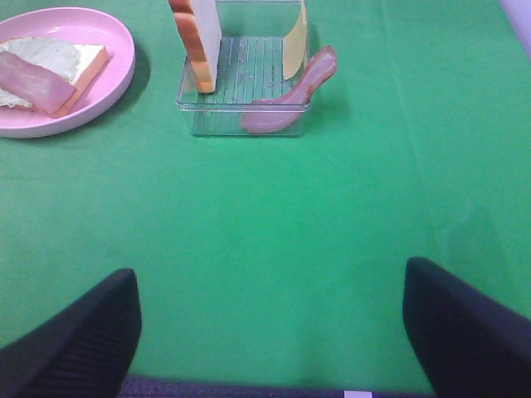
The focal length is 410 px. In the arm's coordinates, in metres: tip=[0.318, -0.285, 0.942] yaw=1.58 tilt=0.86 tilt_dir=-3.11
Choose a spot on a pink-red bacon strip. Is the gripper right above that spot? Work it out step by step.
Pink-red bacon strip: pixel (28, 80)
Where the gripper would land: (265, 364)
Offset right in the picture ≈ -0.244 m
Offset up in the picture ≈ 0.273 m
Picture right, in the arm's axes = (cos(yaw), sin(yaw)) = (cos(1.58), sin(1.58)) = (-0.009, 1.000)
Picture up, in the arm's axes = (-sin(yaw), cos(yaw)) = (-1.000, -0.009)
Move = offset right × picture right + offset up × picture up = -0.244 × (-0.009, 1.000) + 0.273 × (-1.000, -0.009) = (-0.271, -0.246) m
Goal = tip + move = (0.318, -0.285) + (-0.271, -0.246) = (0.047, -0.531) m
Distance to move = √((-0.271)² + (-0.246)²) = 0.366 m
Lined up (within 0.02 m)? 0.366 ≥ 0.02, so no
